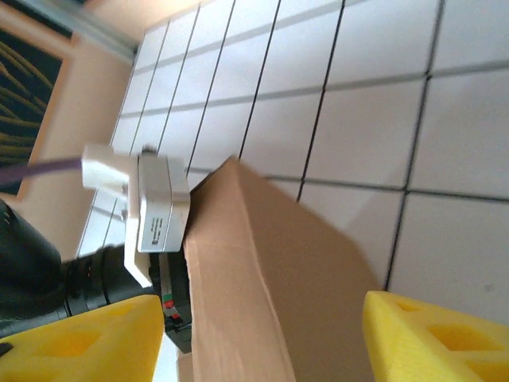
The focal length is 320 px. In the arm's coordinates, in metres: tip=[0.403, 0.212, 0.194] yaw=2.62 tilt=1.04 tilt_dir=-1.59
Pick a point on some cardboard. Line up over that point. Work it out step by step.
Cardboard: pixel (280, 282)
Spot straight below the gripper: (423, 315)
Error right in the picture ≈ -0.025 m
Error up in the picture ≈ 0.015 m
Picture right, in the arm's axes = (cos(yaw), sin(yaw)) = (cos(2.62), sin(2.62)) = (-0.867, 0.498)
Picture up, in the arm's axes = (-sin(yaw), cos(yaw)) = (-0.498, -0.867)
Move = error right * picture right + error up * picture up = -0.025 * (-0.867, 0.498) + 0.015 * (-0.498, -0.867) = (0.014, -0.025) m
New position = tip + move = (0.403, 0.212) + (0.014, -0.025) = (0.417, 0.187) m
Length of the move = sqrt(0.014^2 + (-0.025)^2) = 0.029 m
Lined up before the move (within 0.02 m)? 0.029 >= 0.02, so no
